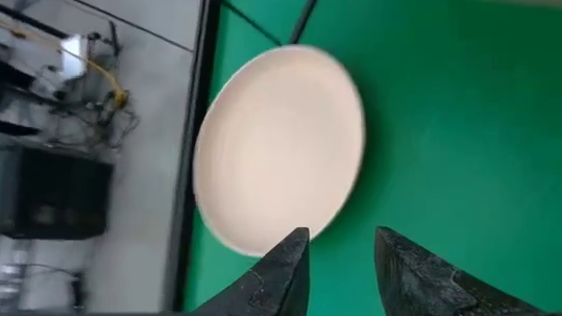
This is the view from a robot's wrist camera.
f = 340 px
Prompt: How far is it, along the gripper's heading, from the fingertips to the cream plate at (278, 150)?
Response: 23.2 centimeters

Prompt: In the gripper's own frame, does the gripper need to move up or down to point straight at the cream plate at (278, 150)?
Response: down

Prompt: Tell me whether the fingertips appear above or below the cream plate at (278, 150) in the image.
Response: below

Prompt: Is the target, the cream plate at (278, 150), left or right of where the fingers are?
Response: left

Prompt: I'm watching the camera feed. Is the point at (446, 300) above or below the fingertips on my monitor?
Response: below

